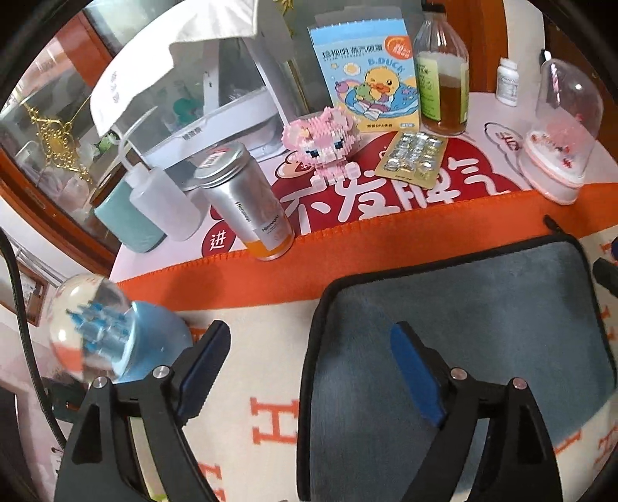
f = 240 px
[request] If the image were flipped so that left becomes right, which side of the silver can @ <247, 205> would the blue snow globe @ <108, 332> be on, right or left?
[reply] Right.
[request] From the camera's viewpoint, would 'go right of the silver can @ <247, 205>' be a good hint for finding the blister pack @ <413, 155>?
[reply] Yes.
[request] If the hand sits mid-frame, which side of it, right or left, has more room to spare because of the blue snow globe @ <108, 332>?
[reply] Right.
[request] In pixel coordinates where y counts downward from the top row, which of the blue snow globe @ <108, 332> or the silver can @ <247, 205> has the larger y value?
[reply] The blue snow globe.
